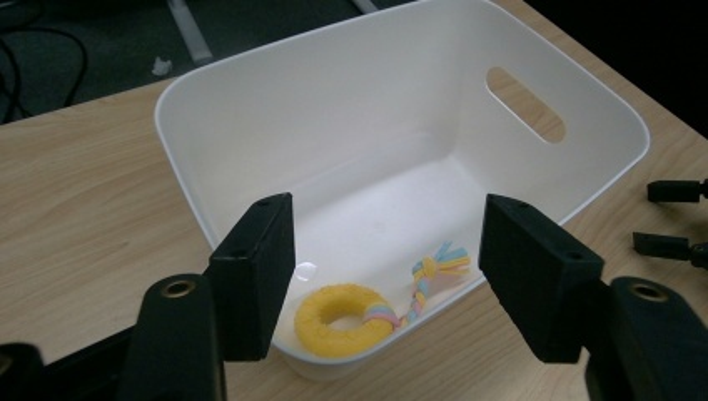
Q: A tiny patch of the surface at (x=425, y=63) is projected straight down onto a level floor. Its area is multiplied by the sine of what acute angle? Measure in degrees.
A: 7
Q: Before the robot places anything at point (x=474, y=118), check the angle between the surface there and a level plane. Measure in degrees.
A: 90
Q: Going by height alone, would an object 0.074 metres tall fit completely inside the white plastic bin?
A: Yes.
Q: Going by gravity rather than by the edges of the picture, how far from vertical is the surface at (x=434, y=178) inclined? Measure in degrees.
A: 88
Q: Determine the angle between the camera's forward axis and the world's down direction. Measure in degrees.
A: 32
